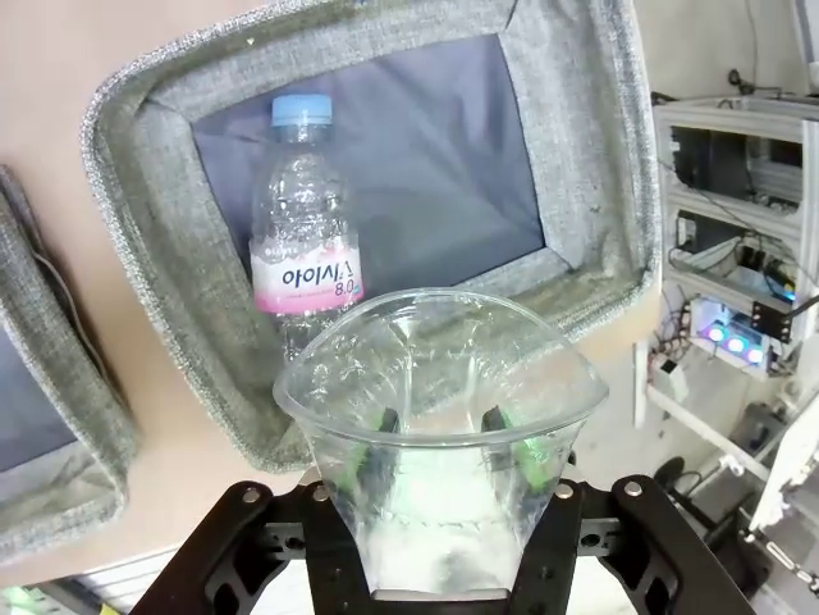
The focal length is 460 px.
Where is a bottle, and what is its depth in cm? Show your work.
Pixel: (305, 262)
Edges: (252, 232), (350, 220)
Apparent span = √((350 - 252)² + (232 - 220)²) = 99 px
Actual span ≈ 5.3 cm
Distance = focal length · actual span / apparent span = 460 · 5.3 / 99 = 24.6 cm
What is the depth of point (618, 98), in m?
0.245
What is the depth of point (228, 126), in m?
0.231
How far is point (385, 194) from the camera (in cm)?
28.1
